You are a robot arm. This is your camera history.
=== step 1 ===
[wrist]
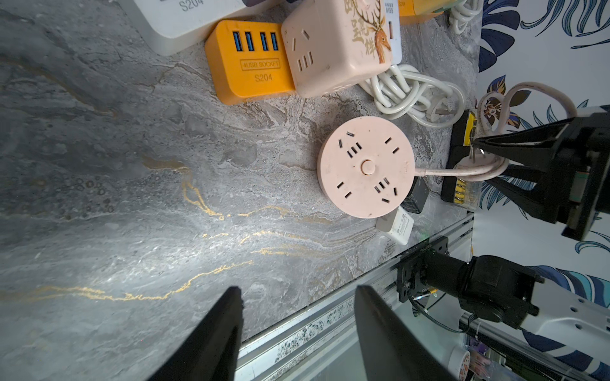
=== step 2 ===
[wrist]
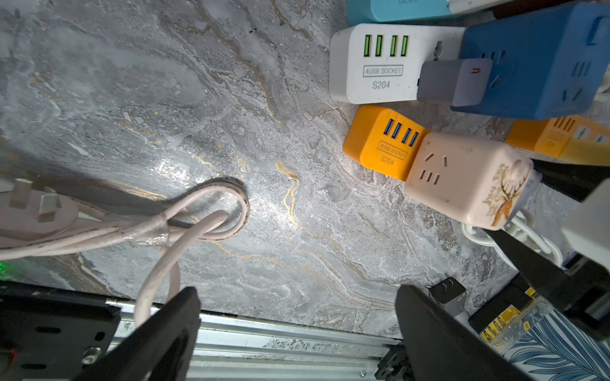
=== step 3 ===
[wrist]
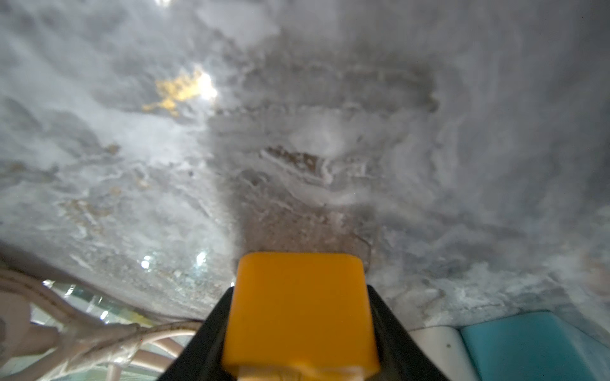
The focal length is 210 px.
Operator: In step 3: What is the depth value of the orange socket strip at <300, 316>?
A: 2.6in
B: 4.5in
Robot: A
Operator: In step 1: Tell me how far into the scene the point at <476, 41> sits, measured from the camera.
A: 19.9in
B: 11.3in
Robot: A
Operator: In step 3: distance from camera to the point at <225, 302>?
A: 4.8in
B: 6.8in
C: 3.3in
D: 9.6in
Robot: C
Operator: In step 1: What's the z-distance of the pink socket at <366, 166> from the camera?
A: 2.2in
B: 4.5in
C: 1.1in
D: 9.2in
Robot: D
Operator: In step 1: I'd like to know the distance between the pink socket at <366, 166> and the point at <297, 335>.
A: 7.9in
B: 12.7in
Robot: A
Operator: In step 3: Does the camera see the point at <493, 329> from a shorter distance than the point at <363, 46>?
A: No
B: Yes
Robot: A
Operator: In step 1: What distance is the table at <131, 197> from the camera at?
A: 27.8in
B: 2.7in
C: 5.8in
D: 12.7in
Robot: C
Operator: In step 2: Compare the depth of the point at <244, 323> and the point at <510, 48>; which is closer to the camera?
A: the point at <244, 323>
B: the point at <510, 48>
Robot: B
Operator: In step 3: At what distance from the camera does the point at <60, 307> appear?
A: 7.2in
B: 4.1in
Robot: B
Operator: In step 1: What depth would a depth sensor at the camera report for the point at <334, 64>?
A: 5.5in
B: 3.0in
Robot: A
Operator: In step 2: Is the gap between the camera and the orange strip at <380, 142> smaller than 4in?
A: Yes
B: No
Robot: B
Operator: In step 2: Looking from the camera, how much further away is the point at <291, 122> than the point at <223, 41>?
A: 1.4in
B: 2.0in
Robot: A
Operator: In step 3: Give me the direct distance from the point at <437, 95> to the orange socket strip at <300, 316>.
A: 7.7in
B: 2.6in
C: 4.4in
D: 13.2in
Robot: B
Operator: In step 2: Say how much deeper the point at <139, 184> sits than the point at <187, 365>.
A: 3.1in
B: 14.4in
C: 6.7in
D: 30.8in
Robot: A
